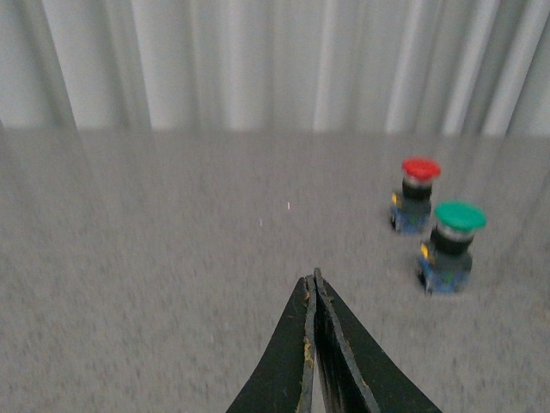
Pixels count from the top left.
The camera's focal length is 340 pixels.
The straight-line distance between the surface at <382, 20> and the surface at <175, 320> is 59.1 cm.
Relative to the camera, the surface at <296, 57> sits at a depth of 62.4 cm.
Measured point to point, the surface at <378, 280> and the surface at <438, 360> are 8.5 cm apart.
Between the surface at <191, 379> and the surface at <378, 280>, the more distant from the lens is the surface at <378, 280>.
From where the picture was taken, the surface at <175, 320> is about 26.9 cm away.
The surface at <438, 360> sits 24.1 cm from the camera.
